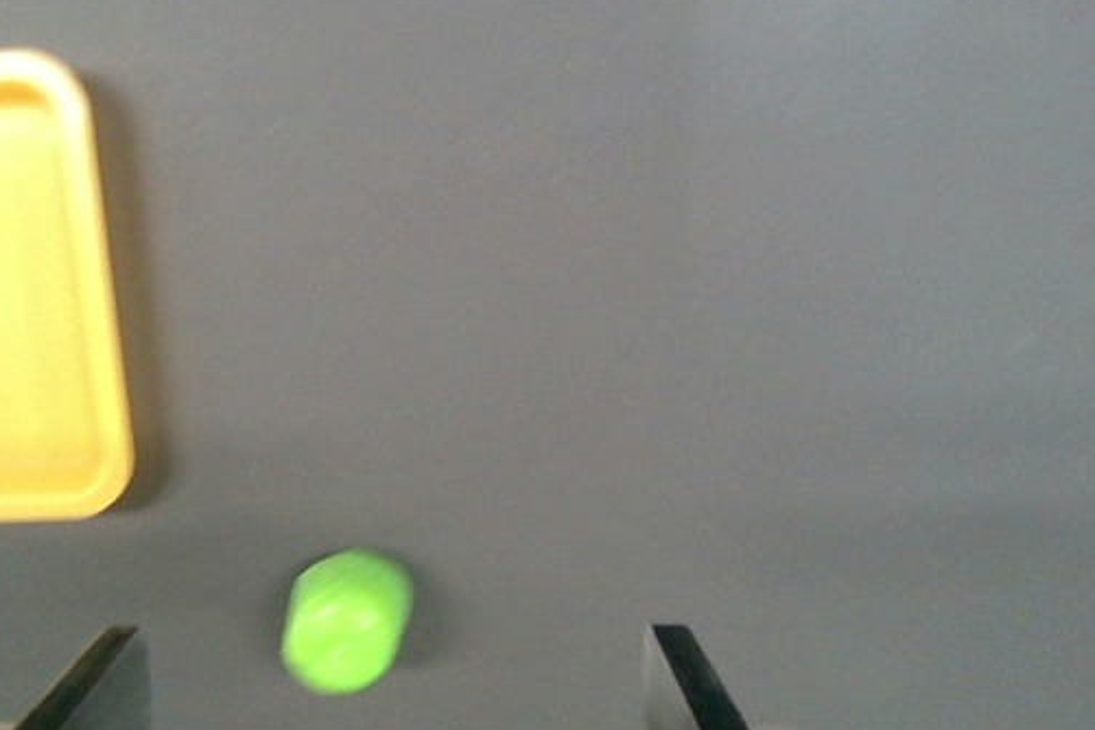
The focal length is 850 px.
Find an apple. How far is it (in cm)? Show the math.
Location: (346, 619)
Edges: (321, 694), (368, 551)
Apparent span = sqrt((368 - 321)**2 + (694 - 551)**2) = 151 px
True span ~ 8.6 cm
Distance from the camera = focal length * true span / apparent span = 850 * 8.6 / 151 = 48.4 cm
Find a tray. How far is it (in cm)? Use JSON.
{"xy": [106, 464], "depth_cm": 49.9}
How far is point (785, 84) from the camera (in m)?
0.472
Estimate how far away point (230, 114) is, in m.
0.481
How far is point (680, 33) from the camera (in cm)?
46.8
